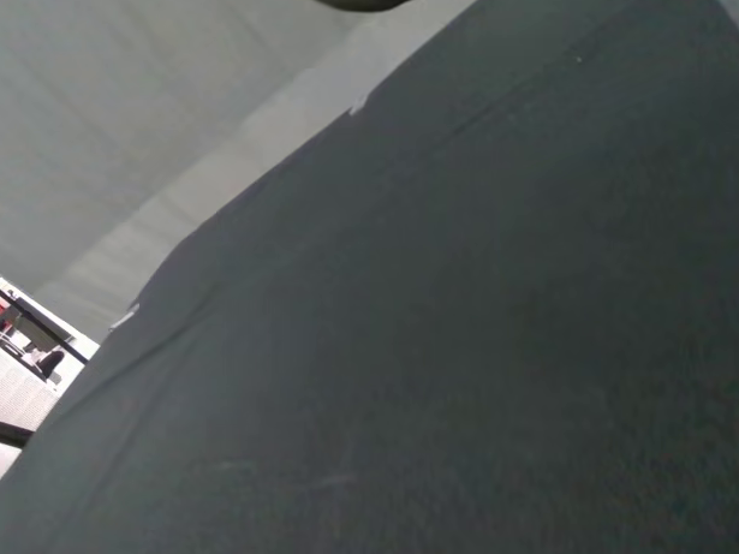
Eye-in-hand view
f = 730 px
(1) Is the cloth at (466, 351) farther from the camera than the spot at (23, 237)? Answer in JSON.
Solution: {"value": false}
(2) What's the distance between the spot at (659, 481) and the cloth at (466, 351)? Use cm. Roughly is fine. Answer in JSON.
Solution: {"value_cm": 10}
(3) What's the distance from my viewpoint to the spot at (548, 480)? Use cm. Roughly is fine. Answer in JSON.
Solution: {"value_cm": 19}
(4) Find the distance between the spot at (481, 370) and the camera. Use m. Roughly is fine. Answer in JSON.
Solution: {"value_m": 0.25}
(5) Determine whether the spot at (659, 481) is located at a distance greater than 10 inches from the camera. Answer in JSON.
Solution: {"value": false}
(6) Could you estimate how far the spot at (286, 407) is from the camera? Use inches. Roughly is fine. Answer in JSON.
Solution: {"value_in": 13}
